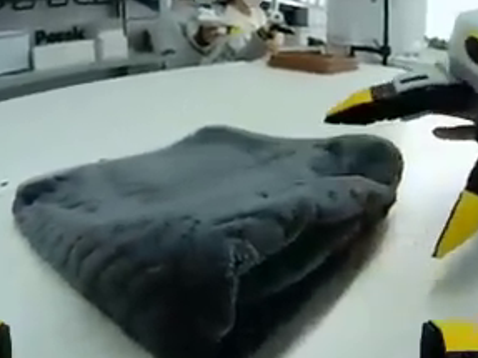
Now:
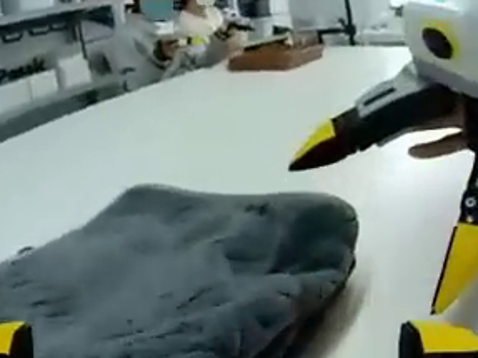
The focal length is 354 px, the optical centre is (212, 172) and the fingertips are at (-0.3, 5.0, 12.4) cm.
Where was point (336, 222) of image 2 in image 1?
[387, 156]
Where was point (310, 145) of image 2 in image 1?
[347, 105]
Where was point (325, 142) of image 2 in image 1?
[362, 104]
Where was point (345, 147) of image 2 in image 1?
[377, 113]
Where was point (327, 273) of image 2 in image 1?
[382, 186]
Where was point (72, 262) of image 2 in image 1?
[159, 169]
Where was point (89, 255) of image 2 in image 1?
[174, 166]
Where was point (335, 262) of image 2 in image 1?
[387, 181]
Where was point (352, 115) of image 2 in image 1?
[388, 88]
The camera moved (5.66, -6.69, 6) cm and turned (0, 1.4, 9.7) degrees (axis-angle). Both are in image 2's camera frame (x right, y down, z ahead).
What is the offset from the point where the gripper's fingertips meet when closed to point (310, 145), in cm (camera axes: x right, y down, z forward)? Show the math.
Match in image 1: (347, 105)
Lens distortion: too large to triangulate
Depth ≈ 26.0 cm
Right of the camera ≈ 7.4 cm
Down from the camera ≈ -2.0 cm
From the fingertips = (right, down, depth) - fingertips = (7.4, -2.0, 26.0) - (-0.3, 5.0, 12.4) = (7.7, -7.0, 13.6) cm
If I closed now, would that point be between the fingertips? no
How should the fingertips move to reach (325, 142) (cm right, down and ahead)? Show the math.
Match in image 1: (362, 104)
Lens distortion: too large to triangulate
Depth ≈ 25.3 cm
Right of the camera ≈ 8.4 cm
Down from the camera ≈ -2.2 cm
From the fingertips = (right, down, depth) - fingertips = (8.4, -2.2, 25.3) - (-0.3, 5.0, 12.4) = (8.7, -7.2, 12.9) cm
If I closed now, would that point be between the fingertips? no
